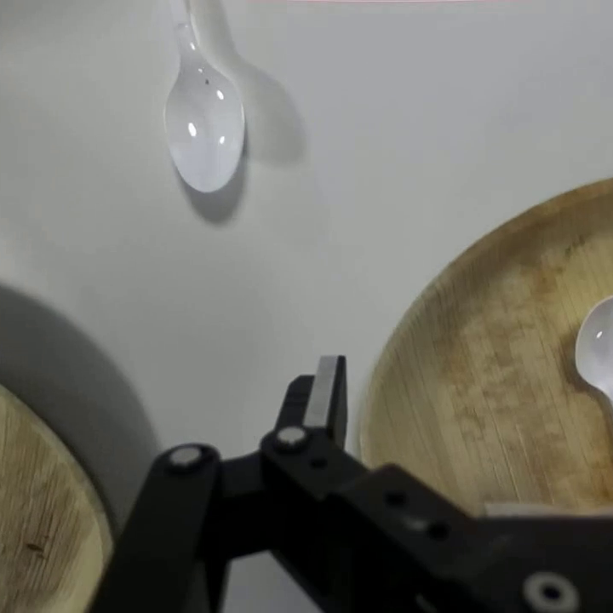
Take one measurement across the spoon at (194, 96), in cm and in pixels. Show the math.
Actual size ≈ 3.2 cm
Endpoints: (169, 96), (239, 96)
Size in the image = 239 − 169 = 70 px
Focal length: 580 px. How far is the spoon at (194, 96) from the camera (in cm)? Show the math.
Depth = focal length × actual size / size in the image = 580 × 3.2 / 70 = 26.5 cm
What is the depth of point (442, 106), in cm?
24.9
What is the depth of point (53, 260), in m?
0.290
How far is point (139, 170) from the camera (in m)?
0.271
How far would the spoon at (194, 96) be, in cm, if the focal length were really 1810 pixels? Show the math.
Depth = focal length × actual size / size in the image = 1810 × 3.2 / 70 = 82.7 cm
